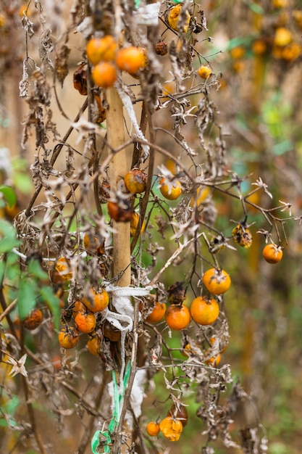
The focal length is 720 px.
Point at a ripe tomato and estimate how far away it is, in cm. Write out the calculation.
Pixel: (204, 310)
Edges: (191, 304), (217, 317)
Span in the image = √((217 - 191)² + (317 - 304)²) = 29 px
Actual span ≈ 2.8 cm
Distance from the camera = focal length × actual span / span in the image = 720 × 2.8 / 29 = 69.5 cm
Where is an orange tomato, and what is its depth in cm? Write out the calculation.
Pixel: (101, 49)
Edges: (87, 56), (116, 43)
Span in the image = √((116 - 87)² + (56 - 43)²) = 32 px
Actual span ≈ 2.5 cm
Distance from the camera = focal length × actual span / span in the image = 720 × 2.5 / 32 = 56.2 cm
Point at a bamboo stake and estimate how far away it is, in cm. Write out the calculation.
Pixel: (114, 178)
Edges: (113, 88), (123, 285)
Span in the image = √((123 - 113)² + (285 - 88)²) = 197 px
Actual span ≈ 18.1 cm
Distance from the camera = focal length × actual span / span in the image = 720 × 18.1 / 197 = 66.2 cm
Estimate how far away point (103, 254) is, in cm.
68.7
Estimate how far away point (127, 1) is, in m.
0.573
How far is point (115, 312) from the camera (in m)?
0.696
